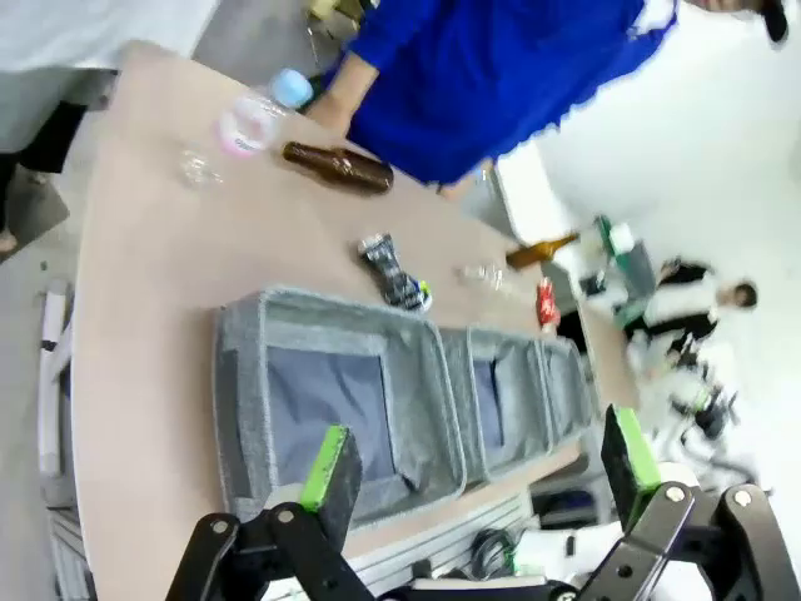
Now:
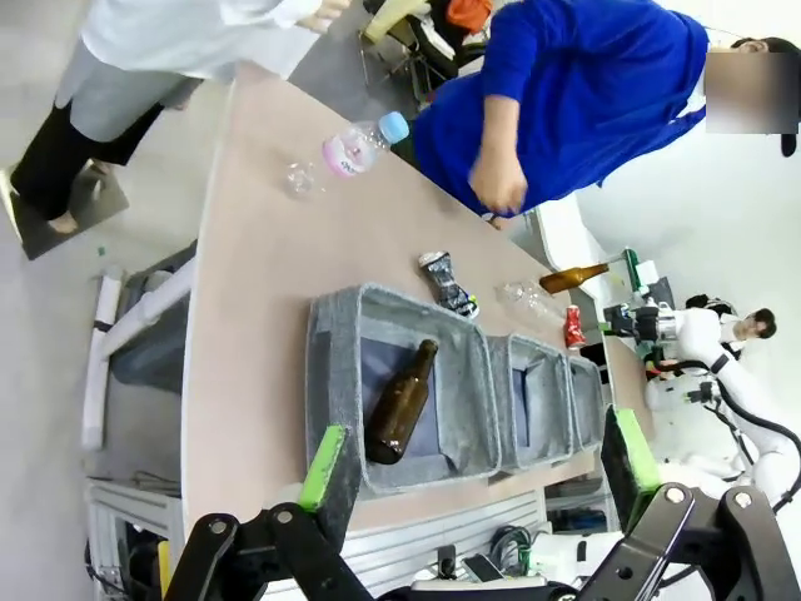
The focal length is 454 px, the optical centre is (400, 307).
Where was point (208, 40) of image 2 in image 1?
[95, 24]
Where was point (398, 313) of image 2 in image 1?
[328, 315]
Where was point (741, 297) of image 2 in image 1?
[724, 259]
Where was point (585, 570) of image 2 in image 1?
[575, 566]
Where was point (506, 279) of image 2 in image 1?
[464, 259]
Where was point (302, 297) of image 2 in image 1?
[204, 307]
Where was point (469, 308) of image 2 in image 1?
[420, 299]
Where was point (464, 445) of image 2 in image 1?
[424, 460]
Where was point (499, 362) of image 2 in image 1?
[459, 360]
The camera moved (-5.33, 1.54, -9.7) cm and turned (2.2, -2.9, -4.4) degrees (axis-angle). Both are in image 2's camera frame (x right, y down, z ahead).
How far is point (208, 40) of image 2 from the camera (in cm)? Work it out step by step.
In image 1: (95, 24)
Lens distortion: too large to triangulate
Estimated depth ≈ 48.2 cm
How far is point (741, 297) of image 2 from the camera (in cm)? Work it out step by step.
In image 1: (724, 259)
Lens distortion: too large to triangulate
Estimated depth ≈ 297.8 cm
